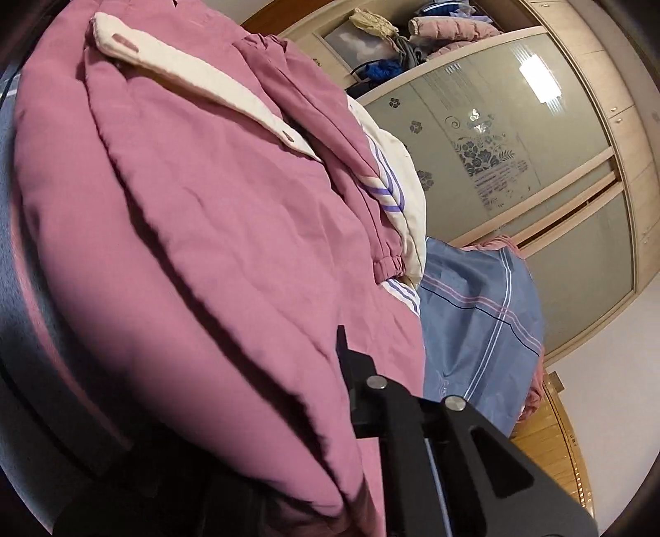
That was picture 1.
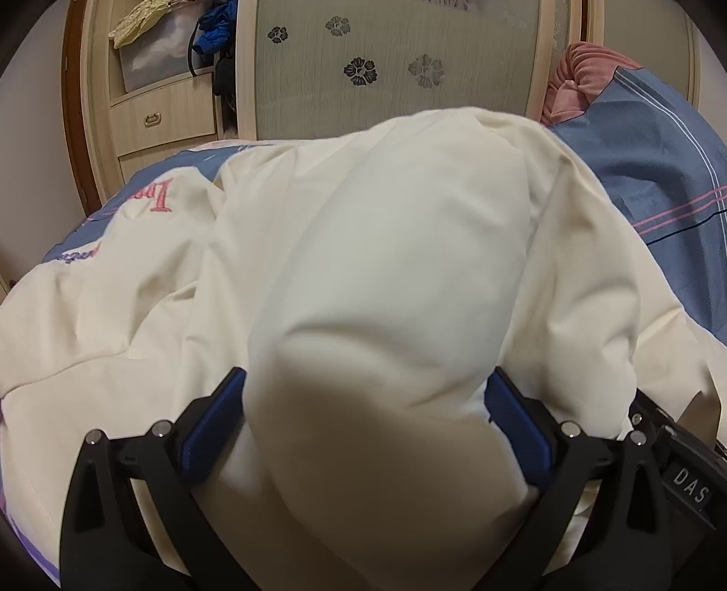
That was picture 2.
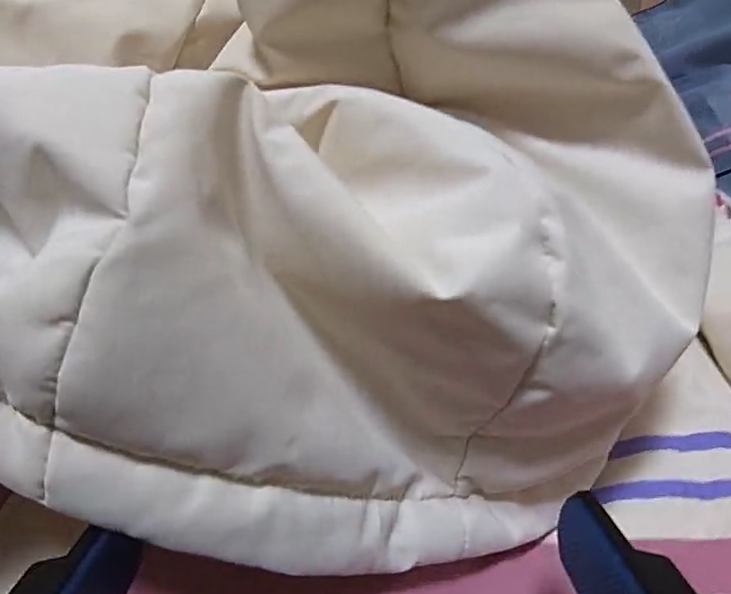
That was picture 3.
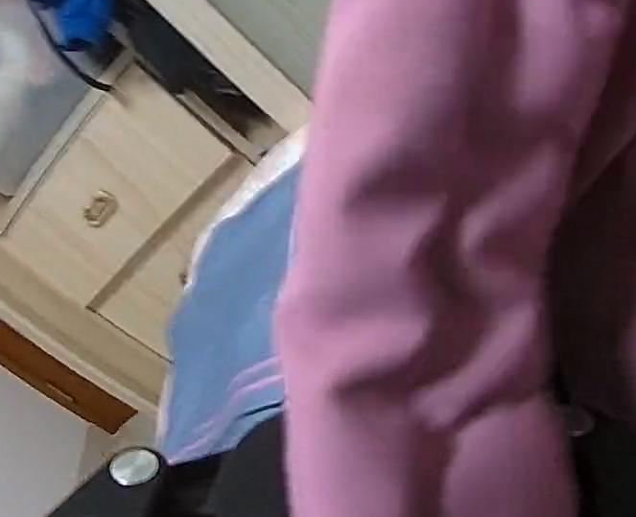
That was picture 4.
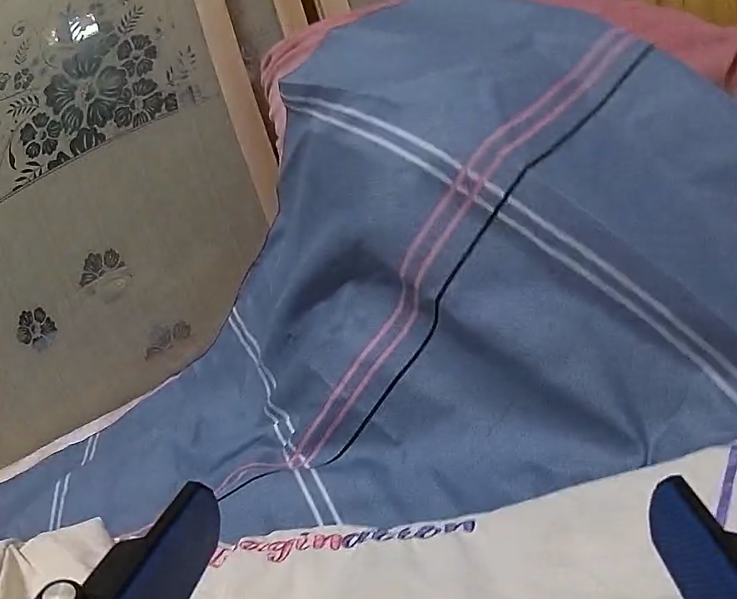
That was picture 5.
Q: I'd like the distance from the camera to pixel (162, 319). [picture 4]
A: 1035 millimetres
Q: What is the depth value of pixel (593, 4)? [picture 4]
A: 67 millimetres
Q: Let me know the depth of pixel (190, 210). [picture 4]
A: 892 millimetres
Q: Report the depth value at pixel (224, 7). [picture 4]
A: 654 millimetres
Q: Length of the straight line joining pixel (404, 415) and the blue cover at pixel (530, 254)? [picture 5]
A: 164 millimetres
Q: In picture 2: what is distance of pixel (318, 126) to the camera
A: 621 millimetres
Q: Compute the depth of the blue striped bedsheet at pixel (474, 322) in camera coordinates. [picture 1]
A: 566 millimetres
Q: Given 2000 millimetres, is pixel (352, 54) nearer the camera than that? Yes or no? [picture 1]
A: yes
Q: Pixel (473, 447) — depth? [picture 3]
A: 125 millimetres
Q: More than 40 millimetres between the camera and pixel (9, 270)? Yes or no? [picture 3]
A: yes
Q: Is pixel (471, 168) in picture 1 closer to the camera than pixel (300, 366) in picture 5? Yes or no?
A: no
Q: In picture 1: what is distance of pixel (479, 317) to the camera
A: 566 millimetres
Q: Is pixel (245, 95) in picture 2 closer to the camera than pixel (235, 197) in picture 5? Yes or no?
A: yes
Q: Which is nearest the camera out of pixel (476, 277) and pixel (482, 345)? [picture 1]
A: pixel (482, 345)
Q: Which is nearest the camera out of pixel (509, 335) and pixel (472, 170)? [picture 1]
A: pixel (509, 335)
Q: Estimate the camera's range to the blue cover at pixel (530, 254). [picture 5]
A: 340 millimetres
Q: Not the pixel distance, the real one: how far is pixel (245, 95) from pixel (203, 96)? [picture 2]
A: 175 millimetres
